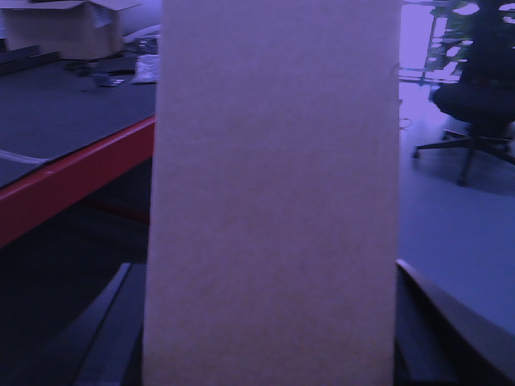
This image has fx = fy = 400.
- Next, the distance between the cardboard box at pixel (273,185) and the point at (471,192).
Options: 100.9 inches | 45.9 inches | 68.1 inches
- 100.9 inches
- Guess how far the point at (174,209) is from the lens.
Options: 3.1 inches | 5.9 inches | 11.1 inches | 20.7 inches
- 3.1 inches
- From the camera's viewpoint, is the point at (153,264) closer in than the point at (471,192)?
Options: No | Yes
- Yes
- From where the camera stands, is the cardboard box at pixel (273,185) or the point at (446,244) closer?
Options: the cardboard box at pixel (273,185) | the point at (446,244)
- the cardboard box at pixel (273,185)
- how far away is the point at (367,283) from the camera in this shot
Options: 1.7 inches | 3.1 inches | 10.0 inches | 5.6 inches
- 3.1 inches
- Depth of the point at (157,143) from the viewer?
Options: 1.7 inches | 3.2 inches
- 3.2 inches
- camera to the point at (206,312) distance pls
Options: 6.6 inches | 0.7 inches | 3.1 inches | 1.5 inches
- 3.1 inches
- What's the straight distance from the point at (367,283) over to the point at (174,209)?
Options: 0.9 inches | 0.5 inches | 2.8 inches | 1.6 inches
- 1.6 inches
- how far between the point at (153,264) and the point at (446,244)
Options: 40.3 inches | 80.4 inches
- 80.4 inches
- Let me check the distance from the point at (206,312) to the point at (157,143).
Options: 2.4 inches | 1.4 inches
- 1.4 inches
